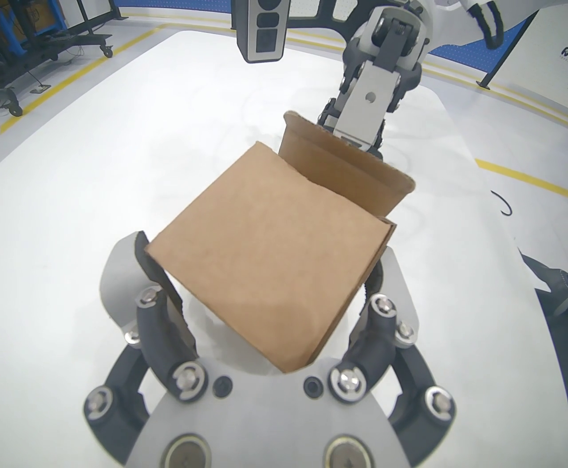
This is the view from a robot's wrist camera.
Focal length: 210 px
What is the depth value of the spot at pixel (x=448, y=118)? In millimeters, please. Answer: Approximately 379 mm
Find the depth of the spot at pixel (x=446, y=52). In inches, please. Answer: Approximately 83.7 in
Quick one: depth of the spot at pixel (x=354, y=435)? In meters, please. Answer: Approximately 0.047 m
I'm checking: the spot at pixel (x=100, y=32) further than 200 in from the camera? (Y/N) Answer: N
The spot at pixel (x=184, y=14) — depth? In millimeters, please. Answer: Approximately 2258 mm
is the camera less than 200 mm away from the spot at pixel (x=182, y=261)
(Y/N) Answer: Y
